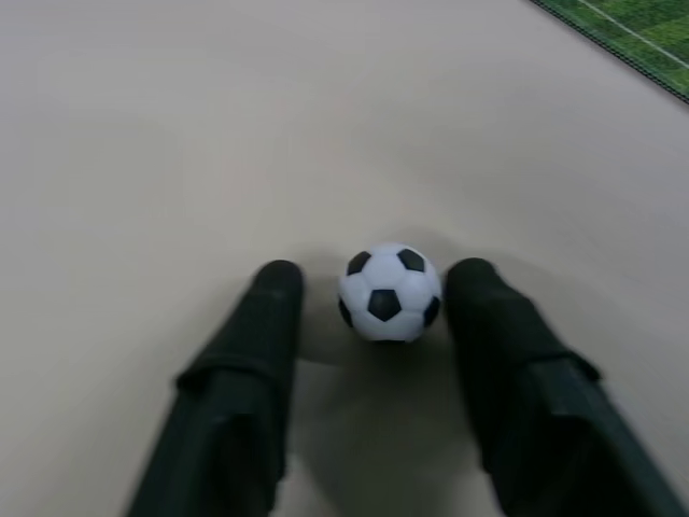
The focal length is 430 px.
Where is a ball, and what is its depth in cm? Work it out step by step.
Location: (390, 294)
Endpoints: (340, 290), (441, 294)
Size in pixels = √((441 − 340)² + (294 − 290)²) = 101 px
True size ≈ 2.3 cm
Distance = focal length × true size ÷ size in pixels = 430 × 2.3 ÷ 101 = 9.8 cm
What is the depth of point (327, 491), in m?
0.08
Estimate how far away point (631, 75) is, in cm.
16.6
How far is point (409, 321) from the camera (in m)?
0.09
